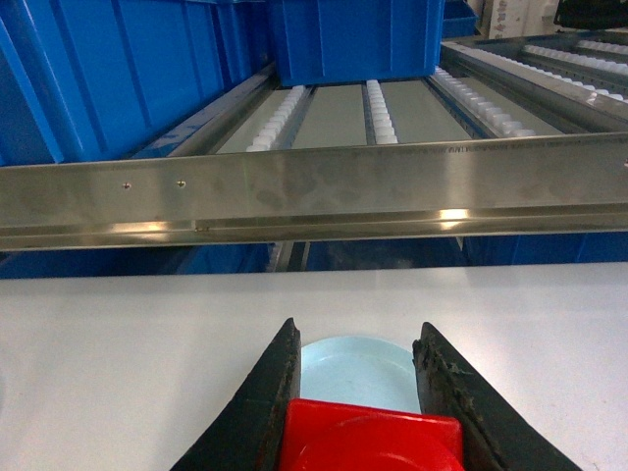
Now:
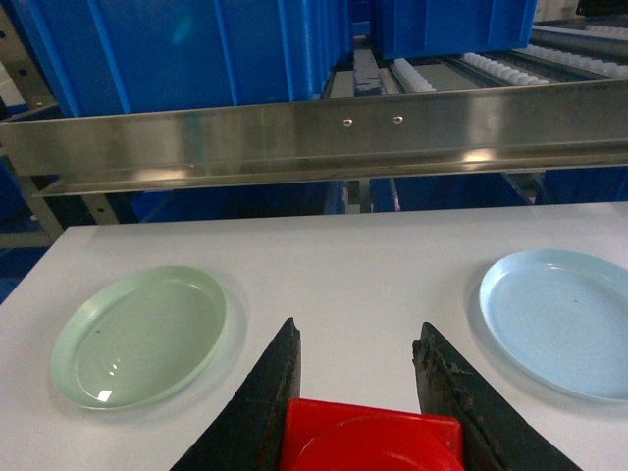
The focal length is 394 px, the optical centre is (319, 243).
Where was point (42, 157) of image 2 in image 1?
out of view
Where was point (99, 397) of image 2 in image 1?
out of view
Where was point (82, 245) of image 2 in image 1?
out of view
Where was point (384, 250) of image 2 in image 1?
[186, 317]
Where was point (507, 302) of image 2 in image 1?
hidden
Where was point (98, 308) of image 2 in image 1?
out of view
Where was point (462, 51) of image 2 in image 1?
[365, 78]
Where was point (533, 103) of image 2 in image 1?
[308, 167]
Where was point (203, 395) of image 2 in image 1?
out of view
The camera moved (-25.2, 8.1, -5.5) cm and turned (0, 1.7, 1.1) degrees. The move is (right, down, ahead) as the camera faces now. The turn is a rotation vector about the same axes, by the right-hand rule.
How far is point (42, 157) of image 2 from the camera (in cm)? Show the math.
In image 1: out of view, so can't triangulate
Estimated depth ≈ 49.5 cm
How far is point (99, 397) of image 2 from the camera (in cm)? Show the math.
In image 1: out of view, so can't triangulate
Estimated depth ≈ 37.6 cm
